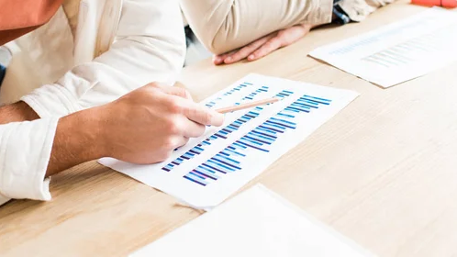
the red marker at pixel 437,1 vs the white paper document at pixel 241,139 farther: the red marker
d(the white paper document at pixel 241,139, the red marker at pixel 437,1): 22.5 in
